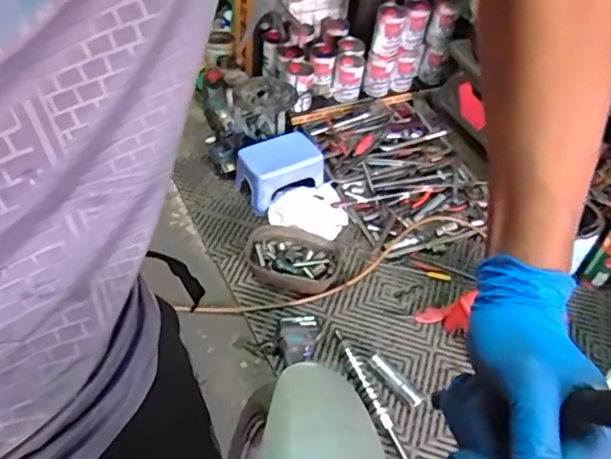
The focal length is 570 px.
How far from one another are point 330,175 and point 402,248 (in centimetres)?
35.7

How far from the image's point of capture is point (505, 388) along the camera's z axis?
27.5 cm

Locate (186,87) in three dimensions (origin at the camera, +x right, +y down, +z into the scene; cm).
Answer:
(-5.9, -7.0, 28.4)

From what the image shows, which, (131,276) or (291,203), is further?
(291,203)

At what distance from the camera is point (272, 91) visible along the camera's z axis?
6.376 ft

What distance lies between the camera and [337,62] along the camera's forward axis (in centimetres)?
206.1

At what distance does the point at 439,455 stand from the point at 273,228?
0.775m

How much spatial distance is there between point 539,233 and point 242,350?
1248 mm

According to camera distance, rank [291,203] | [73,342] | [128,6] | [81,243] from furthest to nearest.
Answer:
[291,203] → [73,342] → [81,243] → [128,6]

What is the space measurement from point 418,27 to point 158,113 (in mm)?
1998

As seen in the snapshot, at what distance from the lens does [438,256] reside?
1706 mm

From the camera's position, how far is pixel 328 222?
175.1cm

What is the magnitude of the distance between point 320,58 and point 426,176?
1.887 ft

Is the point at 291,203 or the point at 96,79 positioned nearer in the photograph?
the point at 96,79

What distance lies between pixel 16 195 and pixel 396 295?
1.450m

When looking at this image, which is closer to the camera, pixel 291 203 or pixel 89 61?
pixel 89 61

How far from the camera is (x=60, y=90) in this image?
0.239 meters

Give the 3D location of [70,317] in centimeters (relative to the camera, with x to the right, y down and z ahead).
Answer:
(-14.0, 5.3, 33.1)

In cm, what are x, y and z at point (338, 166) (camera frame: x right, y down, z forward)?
(11.0, -20.6, 191.8)

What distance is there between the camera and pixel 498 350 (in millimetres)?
290

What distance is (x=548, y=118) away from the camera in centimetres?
31.0

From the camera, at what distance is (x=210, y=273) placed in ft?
5.300

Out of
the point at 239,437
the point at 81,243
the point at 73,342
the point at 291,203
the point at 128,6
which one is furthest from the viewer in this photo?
the point at 291,203
